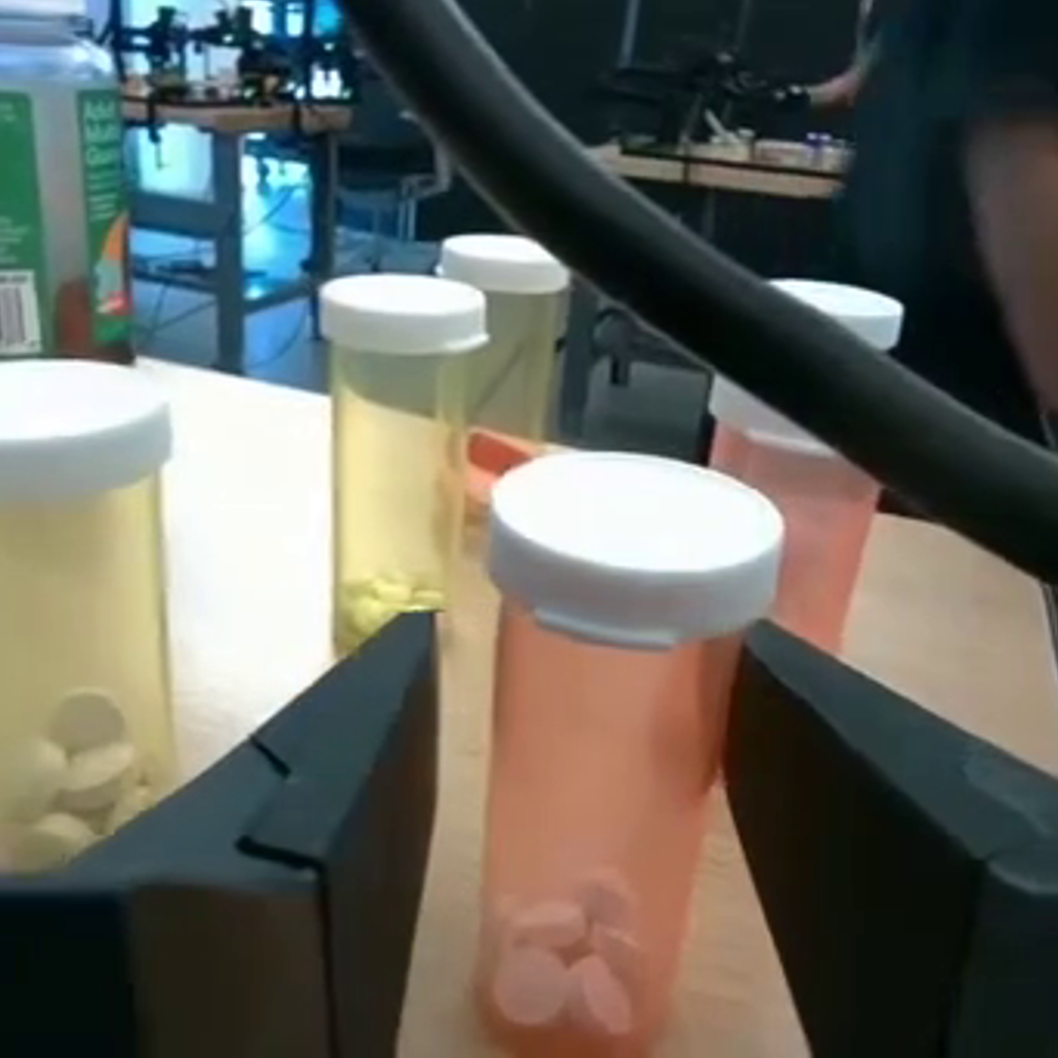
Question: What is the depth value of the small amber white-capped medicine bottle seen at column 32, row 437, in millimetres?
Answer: Close to 95 mm.

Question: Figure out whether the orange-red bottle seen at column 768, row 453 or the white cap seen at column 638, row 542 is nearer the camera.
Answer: The white cap, I think.

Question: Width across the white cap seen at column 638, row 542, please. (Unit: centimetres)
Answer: 2.6 cm

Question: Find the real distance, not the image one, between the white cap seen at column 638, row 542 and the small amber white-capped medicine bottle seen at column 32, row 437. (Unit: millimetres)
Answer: Roughly 58 mm in a straight line.

